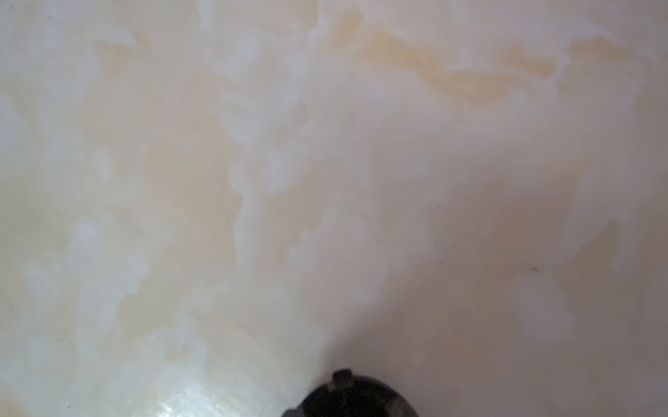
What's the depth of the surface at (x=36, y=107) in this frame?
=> approximately 12.0 centimetres
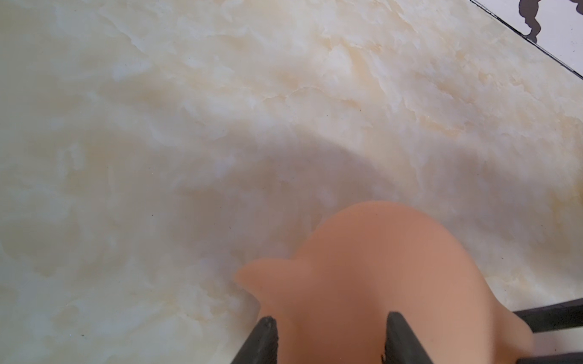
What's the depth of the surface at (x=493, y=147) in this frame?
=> approximately 28.6 centimetres
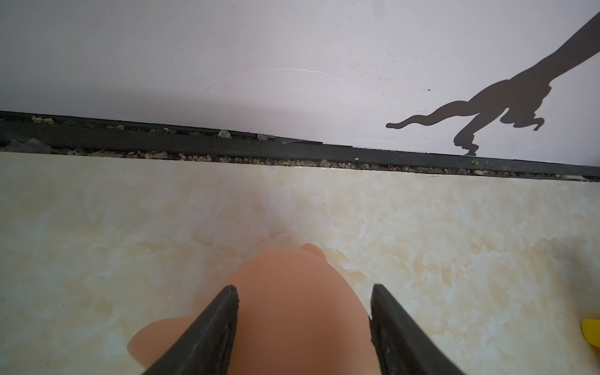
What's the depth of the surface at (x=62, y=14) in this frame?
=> approximately 13.2 centimetres
